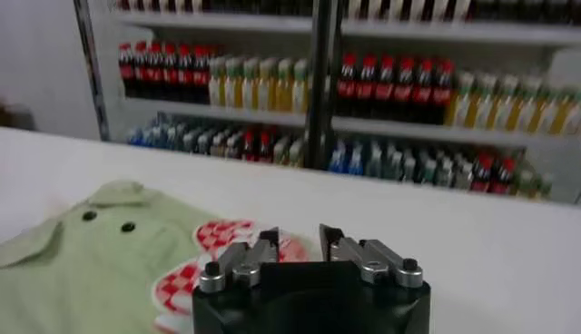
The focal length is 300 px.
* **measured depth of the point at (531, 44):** 980mm
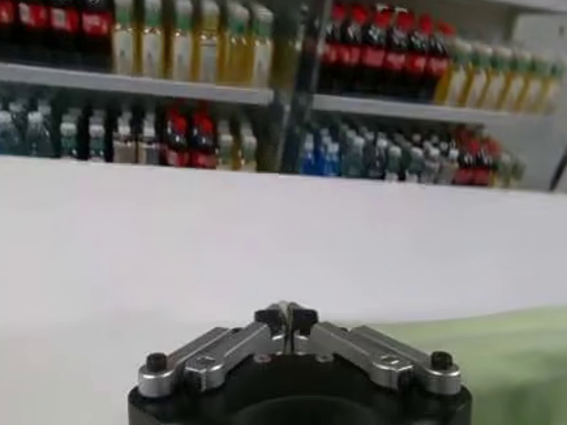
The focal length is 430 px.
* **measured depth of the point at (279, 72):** 1155mm
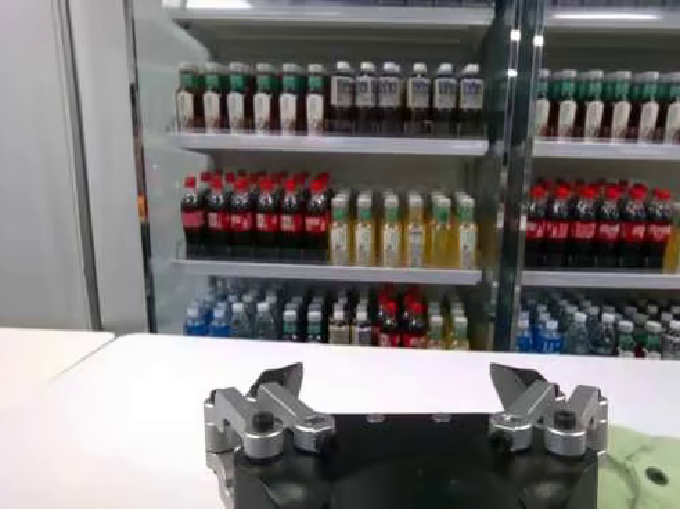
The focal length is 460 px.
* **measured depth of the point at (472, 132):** 1243mm
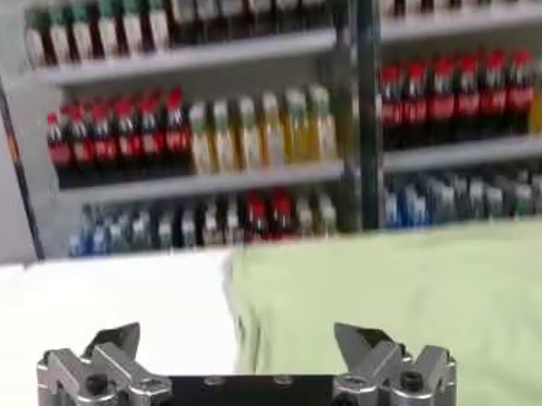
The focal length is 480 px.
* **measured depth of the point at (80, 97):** 1305mm
